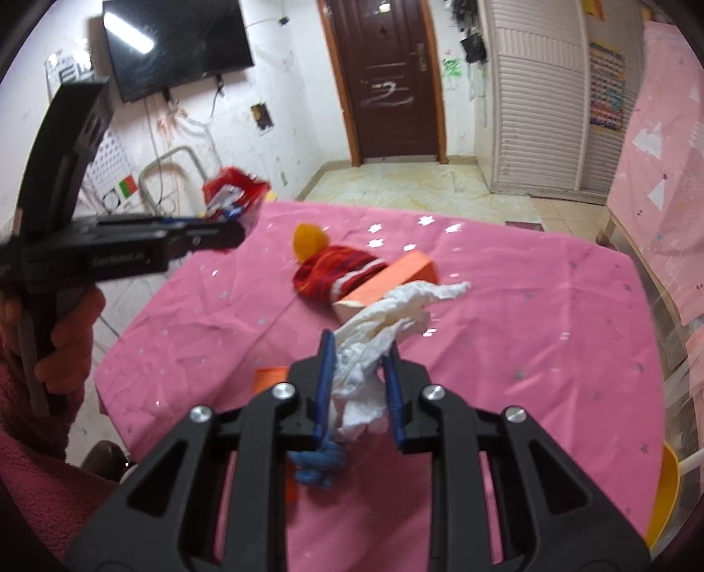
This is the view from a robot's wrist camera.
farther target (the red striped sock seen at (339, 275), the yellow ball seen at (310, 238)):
The yellow ball.
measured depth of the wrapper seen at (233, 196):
169 millimeters.
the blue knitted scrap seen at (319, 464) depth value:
120 millimeters.
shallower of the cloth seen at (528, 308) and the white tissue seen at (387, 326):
The white tissue.
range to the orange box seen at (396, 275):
218 millimeters.
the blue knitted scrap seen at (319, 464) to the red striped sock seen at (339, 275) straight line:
154 millimeters.
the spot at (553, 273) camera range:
215 millimeters.
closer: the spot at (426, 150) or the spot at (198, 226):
The spot at (198, 226).
